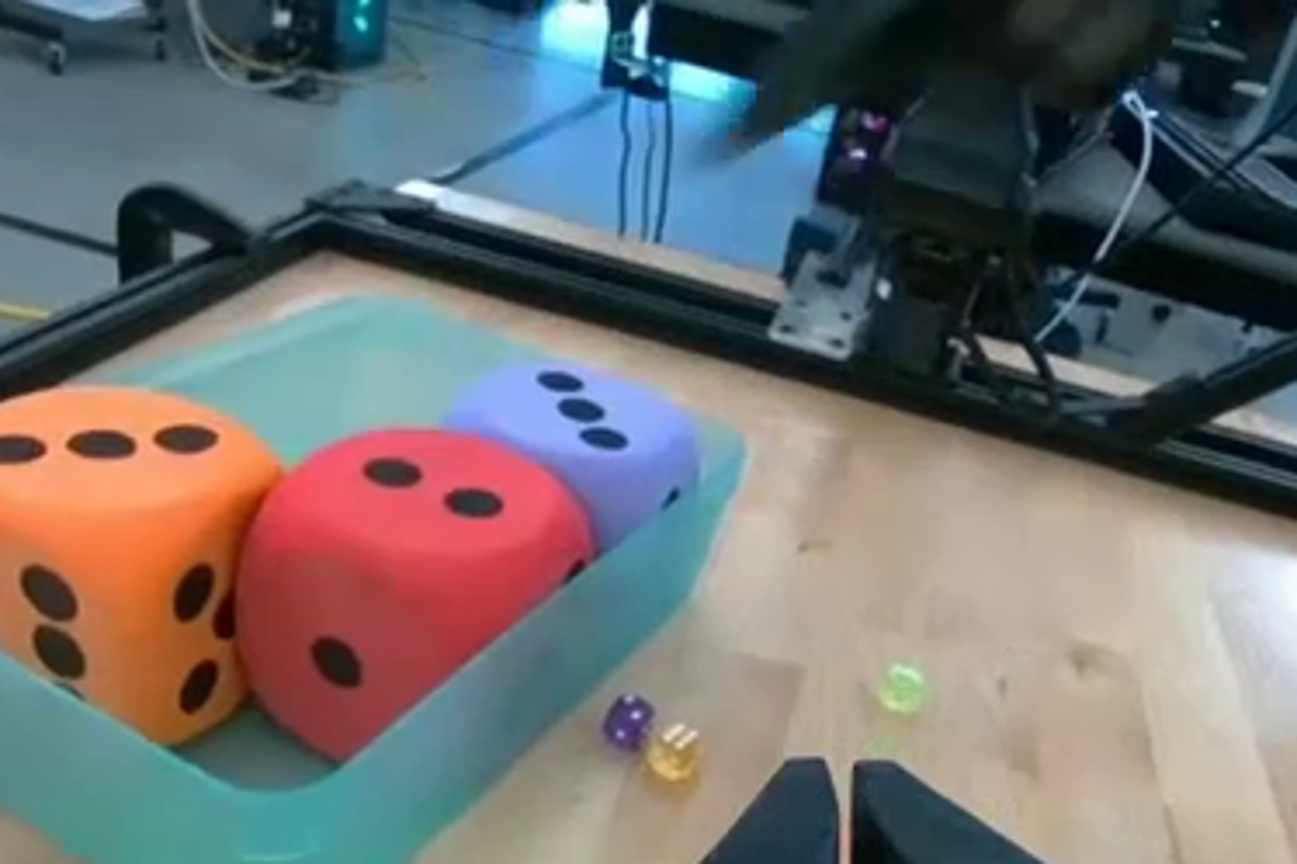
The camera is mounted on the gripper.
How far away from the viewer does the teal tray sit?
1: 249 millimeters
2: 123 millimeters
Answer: 1
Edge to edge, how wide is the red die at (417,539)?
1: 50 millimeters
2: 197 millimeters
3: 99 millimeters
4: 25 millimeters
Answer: 3
